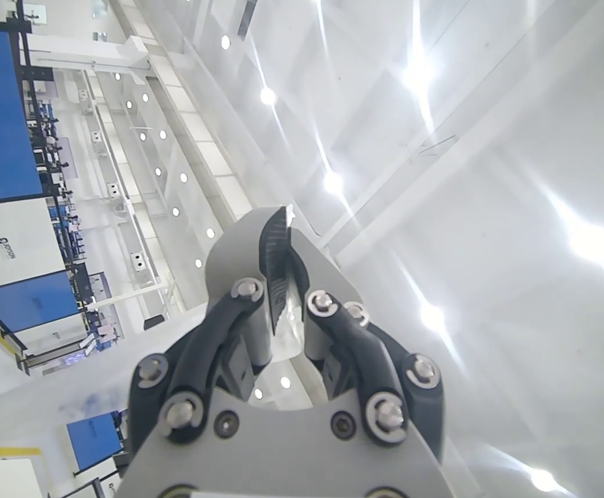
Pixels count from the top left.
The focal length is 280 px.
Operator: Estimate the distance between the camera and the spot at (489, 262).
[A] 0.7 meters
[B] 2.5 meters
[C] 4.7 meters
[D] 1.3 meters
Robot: C
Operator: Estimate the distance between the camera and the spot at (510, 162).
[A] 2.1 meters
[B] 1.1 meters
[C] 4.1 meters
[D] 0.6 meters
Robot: C
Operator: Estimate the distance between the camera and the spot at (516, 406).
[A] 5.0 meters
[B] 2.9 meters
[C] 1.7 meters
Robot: A
